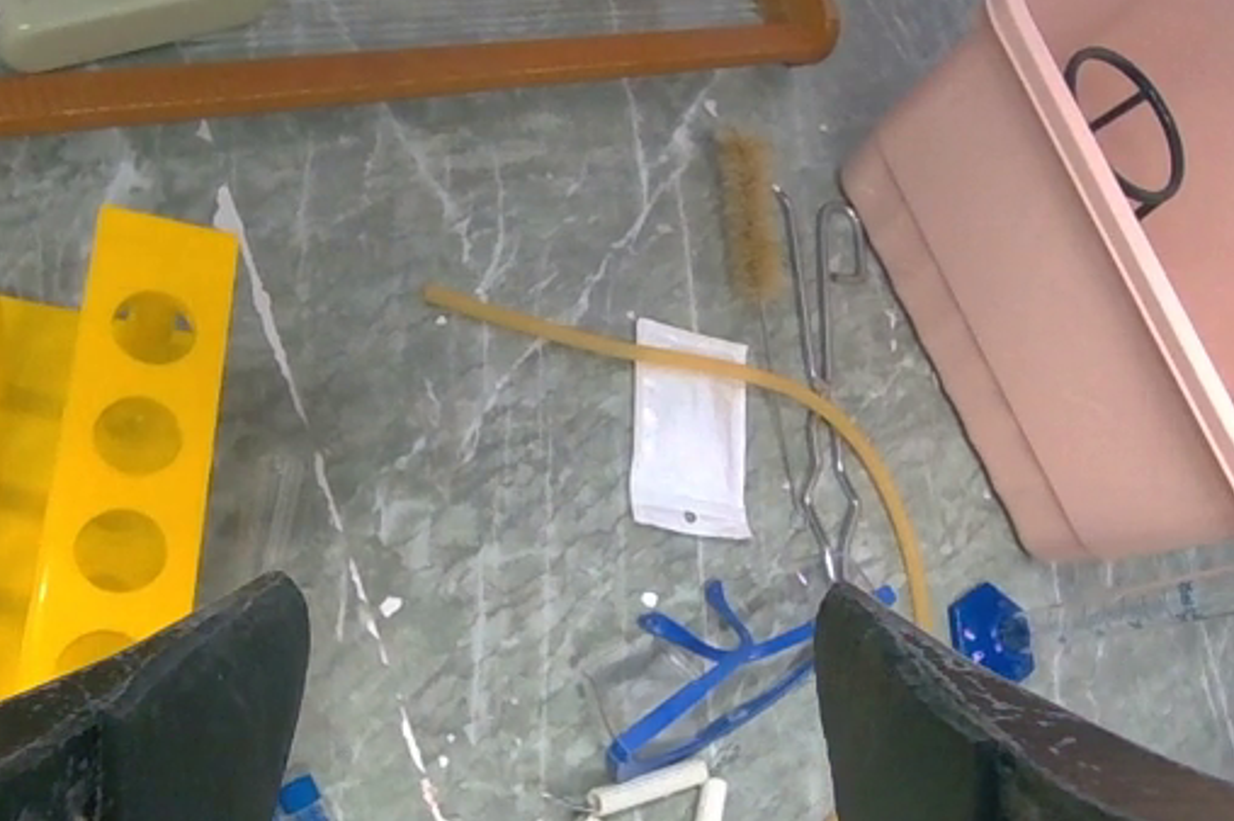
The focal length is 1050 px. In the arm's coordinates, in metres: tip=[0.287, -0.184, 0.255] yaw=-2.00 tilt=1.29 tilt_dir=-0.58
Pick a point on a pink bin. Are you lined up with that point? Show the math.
Pink bin: pixel (1184, 358)
Where the gripper would land if it went straight down: (240, 753)
Offset right in the picture ~ 0.330 m
Offset up in the picture ~ 0.163 m
Picture right, in the arm's axes = (cos(yaw), sin(yaw)) = (cos(-2.00), sin(-2.00)) = (-0.416, -0.909)
Picture up, in the arm's axes = (-sin(yaw), cos(yaw)) = (0.909, -0.416)
Move = offset right * picture right + offset up * picture up = 0.330 * (-0.416, -0.909) + 0.163 * (0.909, -0.416) = (0.011, -0.368) m
Goal = tip + move = (0.287, -0.184) + (0.011, -0.368) = (0.298, -0.552) m
Distance to move = sqrt(0.011**2 + (-0.368)**2) = 0.368 m
Lined up (within 0.02 m)? 0.368 >= 0.02, so no
